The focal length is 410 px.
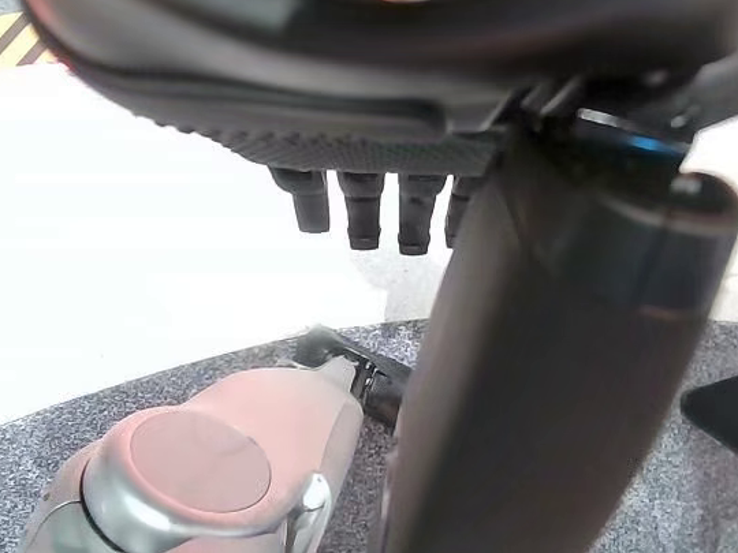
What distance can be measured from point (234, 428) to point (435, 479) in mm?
140

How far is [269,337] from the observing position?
0.519 metres

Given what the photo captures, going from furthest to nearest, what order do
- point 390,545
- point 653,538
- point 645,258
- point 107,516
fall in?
point 653,538
point 107,516
point 390,545
point 645,258

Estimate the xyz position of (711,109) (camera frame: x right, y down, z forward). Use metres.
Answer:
(0.048, -0.024, 0.057)

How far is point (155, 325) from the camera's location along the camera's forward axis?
51.7 centimetres

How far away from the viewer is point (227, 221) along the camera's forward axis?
532 millimetres

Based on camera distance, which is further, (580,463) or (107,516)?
(107,516)

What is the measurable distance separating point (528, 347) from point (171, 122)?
0.065 m

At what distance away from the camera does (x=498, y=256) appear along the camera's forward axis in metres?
0.061

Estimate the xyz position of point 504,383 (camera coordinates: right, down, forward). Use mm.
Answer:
(21, 16, 63)

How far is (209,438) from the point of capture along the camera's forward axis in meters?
0.176

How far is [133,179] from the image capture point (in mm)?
537

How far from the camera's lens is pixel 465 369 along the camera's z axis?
6.7 centimetres

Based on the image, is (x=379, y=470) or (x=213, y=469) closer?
(x=213, y=469)

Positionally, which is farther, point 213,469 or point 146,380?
point 146,380

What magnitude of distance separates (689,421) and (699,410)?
0.030 m

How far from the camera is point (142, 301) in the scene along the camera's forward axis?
20.50 inches

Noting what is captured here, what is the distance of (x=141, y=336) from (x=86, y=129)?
277mm

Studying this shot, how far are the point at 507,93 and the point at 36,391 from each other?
2.063 ft

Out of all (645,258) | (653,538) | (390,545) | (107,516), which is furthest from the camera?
(653,538)

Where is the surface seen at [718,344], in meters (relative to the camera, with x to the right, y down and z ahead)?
(0.468, 0.092, 0.537)

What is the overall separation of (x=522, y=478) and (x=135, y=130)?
2.031 ft

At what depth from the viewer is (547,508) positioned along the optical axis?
0.068m
